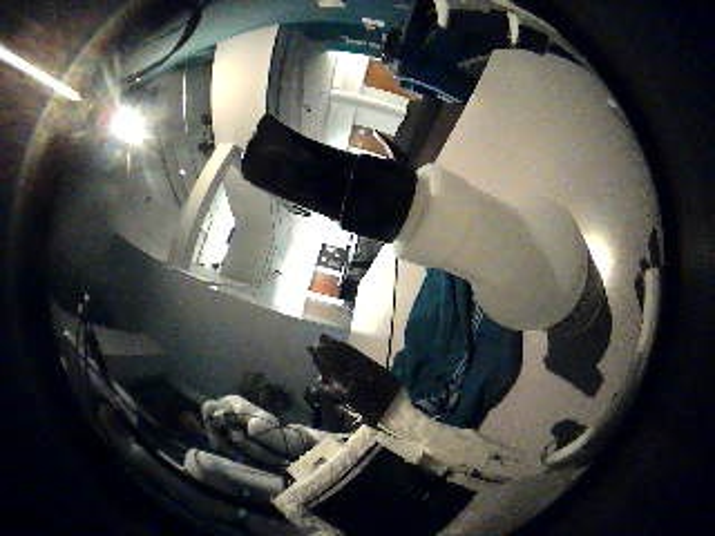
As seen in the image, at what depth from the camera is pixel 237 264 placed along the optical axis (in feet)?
12.554

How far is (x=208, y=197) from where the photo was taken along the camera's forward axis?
95.66 inches

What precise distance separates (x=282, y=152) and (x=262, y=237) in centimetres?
473.1

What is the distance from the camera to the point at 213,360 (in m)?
1.753

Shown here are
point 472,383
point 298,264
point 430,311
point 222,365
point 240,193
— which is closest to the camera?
point 472,383

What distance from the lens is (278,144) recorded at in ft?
0.146

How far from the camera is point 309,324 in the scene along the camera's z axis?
212.8 centimetres

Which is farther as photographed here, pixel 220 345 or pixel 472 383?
pixel 220 345

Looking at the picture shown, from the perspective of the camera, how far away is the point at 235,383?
1745mm

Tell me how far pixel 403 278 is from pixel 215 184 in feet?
12.597

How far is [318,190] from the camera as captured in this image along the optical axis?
0.173ft

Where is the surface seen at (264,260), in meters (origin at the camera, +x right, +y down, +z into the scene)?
(-2.309, -0.099, 3.961)

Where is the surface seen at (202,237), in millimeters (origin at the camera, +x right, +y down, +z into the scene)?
(-4384, -749, 3713)

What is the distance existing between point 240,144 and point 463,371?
4.504 meters

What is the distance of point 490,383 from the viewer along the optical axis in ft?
0.458

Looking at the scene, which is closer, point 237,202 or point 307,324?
point 307,324

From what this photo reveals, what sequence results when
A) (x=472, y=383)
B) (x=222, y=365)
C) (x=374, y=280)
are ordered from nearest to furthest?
(x=472, y=383), (x=374, y=280), (x=222, y=365)

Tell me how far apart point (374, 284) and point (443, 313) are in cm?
71.2

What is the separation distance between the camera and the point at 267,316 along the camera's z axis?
6.763 ft

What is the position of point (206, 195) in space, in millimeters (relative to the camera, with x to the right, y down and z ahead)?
(-2802, -1290, 2353)

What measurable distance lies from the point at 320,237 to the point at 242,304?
4.286m

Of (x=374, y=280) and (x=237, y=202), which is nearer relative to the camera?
(x=374, y=280)

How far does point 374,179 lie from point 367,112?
6.856m
